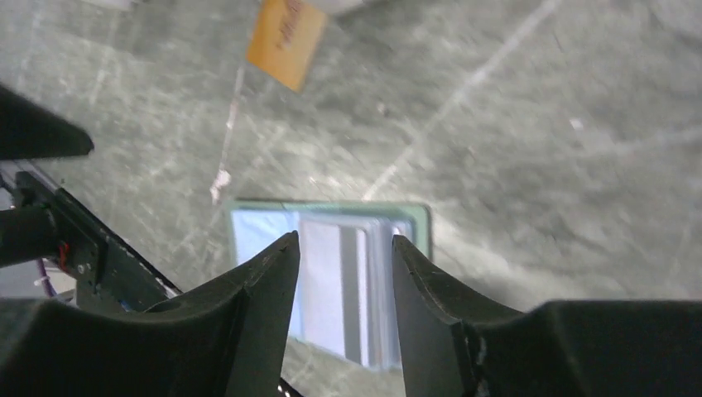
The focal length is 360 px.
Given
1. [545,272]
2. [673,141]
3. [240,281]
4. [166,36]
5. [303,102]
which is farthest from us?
[166,36]

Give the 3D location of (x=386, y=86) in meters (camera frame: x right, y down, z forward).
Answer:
(0.016, -0.063, 0.206)

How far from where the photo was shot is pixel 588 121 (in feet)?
0.528

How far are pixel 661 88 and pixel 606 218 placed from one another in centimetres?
5.9

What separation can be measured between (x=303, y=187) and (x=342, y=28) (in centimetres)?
10.3

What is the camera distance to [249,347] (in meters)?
0.083

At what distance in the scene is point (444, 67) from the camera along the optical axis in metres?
0.188

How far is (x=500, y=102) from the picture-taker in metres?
0.178

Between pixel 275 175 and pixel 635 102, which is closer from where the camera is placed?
pixel 635 102

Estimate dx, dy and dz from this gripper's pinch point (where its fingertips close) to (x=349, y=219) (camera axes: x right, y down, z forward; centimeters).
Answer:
(0.1, -0.5, 6.4)

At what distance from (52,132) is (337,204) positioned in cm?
15.6

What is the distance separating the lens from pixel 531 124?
172 millimetres

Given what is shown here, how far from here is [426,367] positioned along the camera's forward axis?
0.239 ft

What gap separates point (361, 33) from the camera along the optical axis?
8.19 inches

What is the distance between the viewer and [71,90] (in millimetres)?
381

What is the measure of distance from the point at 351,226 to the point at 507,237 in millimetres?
85

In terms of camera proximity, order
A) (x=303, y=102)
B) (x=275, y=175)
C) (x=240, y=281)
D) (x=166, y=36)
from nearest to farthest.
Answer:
(x=240, y=281)
(x=303, y=102)
(x=275, y=175)
(x=166, y=36)

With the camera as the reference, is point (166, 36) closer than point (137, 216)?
Yes

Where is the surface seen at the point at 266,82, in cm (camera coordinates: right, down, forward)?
(-6.3, -7.9, 24.8)

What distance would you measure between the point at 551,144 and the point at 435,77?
0.067 m

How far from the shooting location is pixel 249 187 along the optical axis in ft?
0.889

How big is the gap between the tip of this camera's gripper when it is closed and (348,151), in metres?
0.088

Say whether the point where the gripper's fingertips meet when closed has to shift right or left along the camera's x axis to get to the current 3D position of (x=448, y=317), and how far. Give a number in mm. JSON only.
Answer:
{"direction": "right", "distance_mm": 22}

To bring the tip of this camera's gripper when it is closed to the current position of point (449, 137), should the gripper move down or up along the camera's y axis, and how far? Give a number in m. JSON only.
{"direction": "up", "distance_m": 0.050}

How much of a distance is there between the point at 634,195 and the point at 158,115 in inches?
13.50

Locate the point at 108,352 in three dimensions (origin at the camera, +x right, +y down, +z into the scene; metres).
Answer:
(-0.029, 0.018, 0.042)

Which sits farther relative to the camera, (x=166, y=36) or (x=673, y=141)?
(x=166, y=36)
